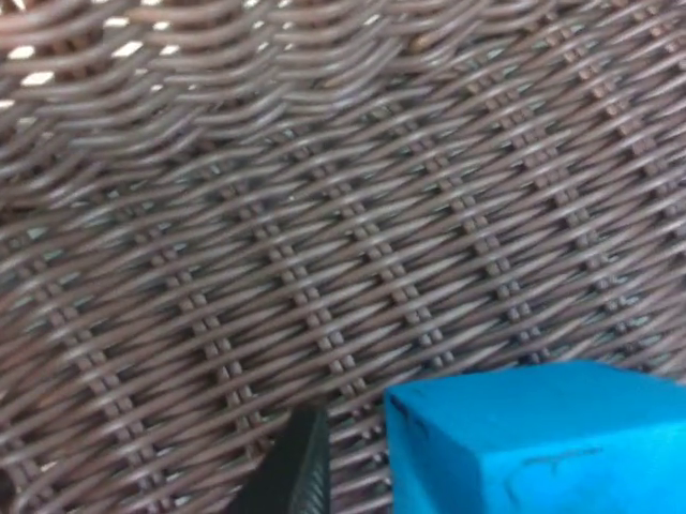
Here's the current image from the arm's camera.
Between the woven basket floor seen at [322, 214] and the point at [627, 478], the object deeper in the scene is the woven basket floor seen at [322, 214].
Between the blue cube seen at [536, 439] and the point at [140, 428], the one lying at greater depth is the point at [140, 428].
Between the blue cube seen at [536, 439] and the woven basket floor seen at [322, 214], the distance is 7.0 cm.
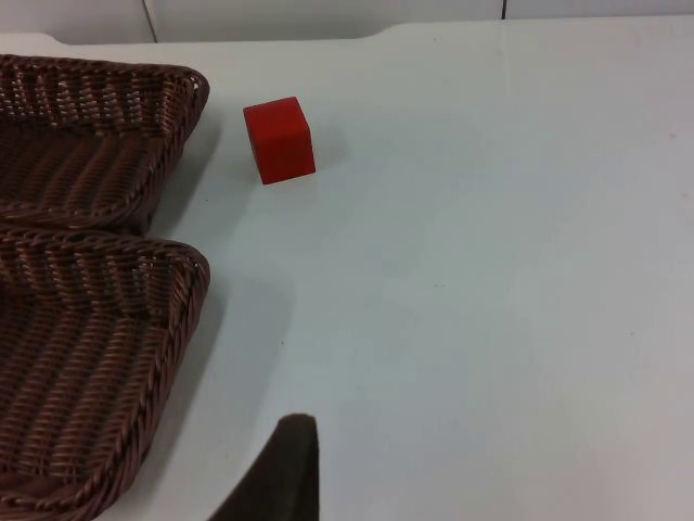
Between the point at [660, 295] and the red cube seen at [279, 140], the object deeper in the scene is the red cube seen at [279, 140].
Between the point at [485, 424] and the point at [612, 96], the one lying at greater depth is the point at [612, 96].
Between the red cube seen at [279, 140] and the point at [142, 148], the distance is 14.0 cm.
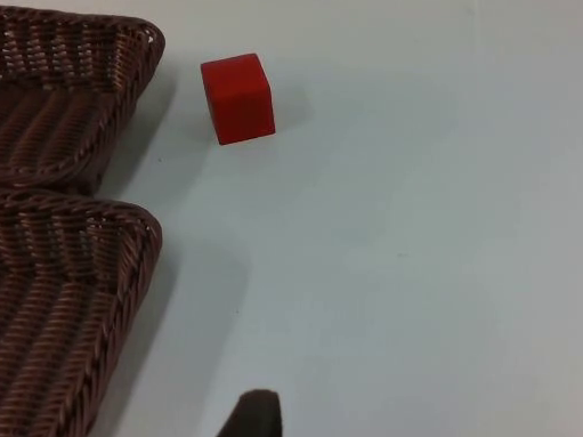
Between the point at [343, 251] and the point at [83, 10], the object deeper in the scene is the point at [83, 10].
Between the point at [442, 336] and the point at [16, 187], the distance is 30.1 cm.
